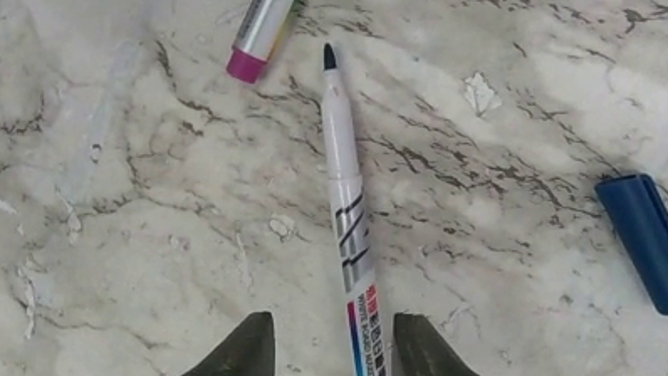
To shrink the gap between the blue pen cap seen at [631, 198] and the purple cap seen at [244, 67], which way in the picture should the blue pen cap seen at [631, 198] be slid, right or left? Left.
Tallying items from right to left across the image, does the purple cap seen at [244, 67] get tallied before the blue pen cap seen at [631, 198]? No.
